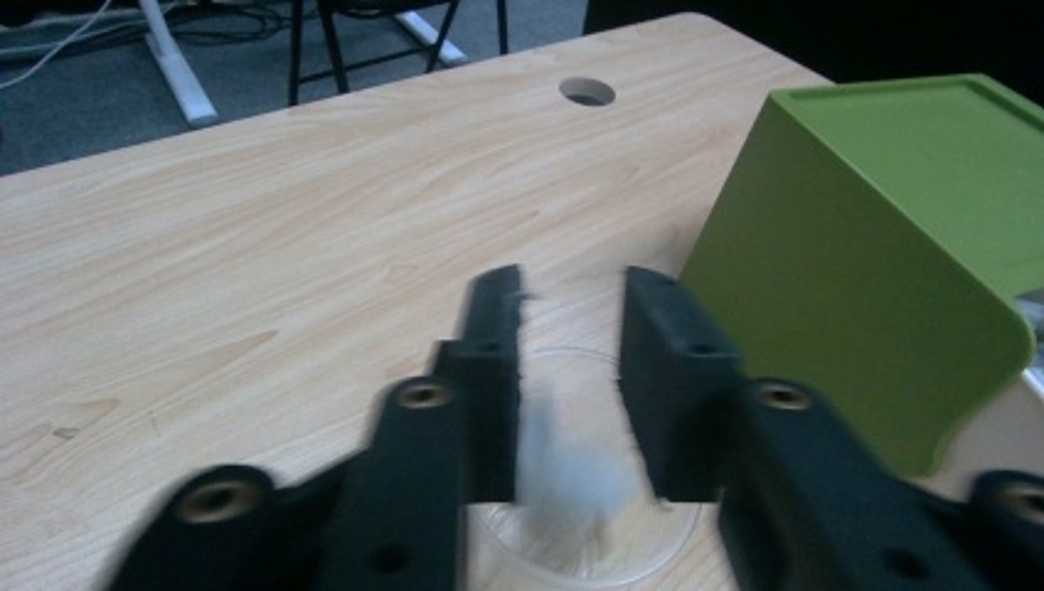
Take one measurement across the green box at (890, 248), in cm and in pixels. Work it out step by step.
True size ≈ 12.4 cm
Edges: (734, 170), (1018, 312)
Size in pixels = √((1018 − 734)² + (312 − 170)²) = 318 px
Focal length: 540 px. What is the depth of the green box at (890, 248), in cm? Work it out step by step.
Depth = focal length × true size / size in pixels = 540 × 12.4 / 318 = 21.1 cm
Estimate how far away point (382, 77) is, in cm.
156.2
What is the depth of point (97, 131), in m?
1.316
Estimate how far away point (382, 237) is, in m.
0.326
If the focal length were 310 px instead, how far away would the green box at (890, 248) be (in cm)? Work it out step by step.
Depth = focal length × true size / size in pixels = 310 × 12.4 / 318 = 12.1 cm
